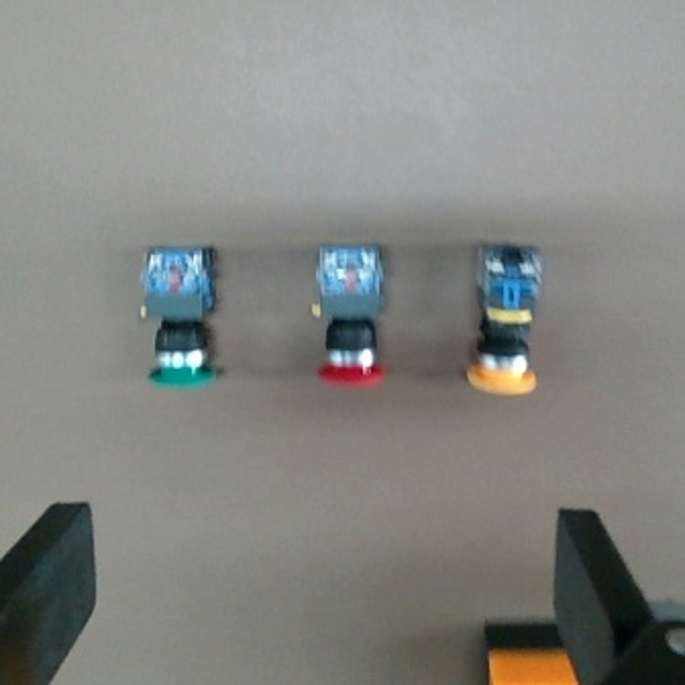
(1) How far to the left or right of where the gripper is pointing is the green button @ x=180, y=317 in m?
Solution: left by 0.100 m
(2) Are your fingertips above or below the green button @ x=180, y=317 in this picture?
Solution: below
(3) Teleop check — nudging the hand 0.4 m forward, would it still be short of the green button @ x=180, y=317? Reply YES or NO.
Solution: NO
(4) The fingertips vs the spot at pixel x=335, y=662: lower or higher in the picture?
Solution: higher
